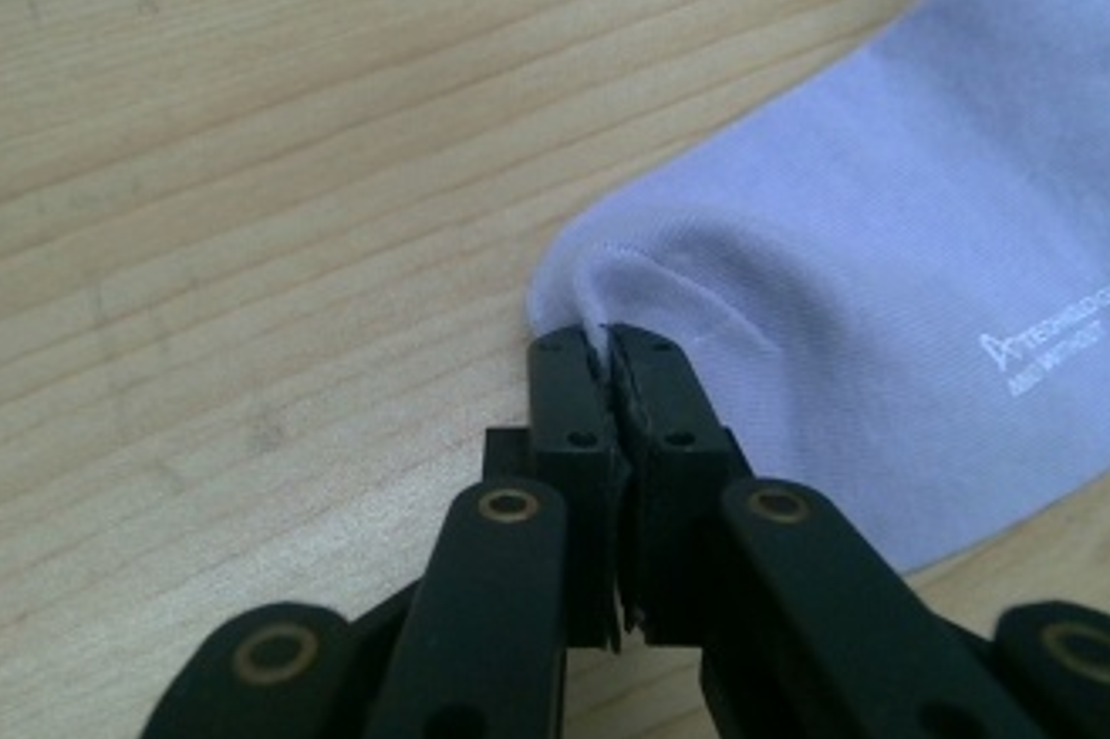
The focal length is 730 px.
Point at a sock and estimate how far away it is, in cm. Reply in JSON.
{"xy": [926, 258], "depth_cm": 10.4}
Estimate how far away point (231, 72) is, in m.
0.136
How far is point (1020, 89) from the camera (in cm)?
12.4
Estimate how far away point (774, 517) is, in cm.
7.0
